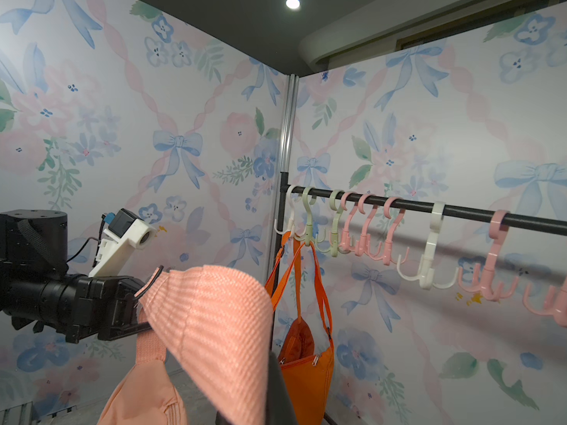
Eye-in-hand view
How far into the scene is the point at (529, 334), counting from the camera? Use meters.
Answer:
About 0.519 meters.
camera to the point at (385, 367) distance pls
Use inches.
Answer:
About 27.9 inches.
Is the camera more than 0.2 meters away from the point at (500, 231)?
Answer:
Yep.
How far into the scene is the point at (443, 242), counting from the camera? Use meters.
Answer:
About 0.628 meters.
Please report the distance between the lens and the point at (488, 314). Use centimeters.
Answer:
About 56.3 centimeters.
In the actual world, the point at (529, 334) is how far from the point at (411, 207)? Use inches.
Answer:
About 13.5 inches.
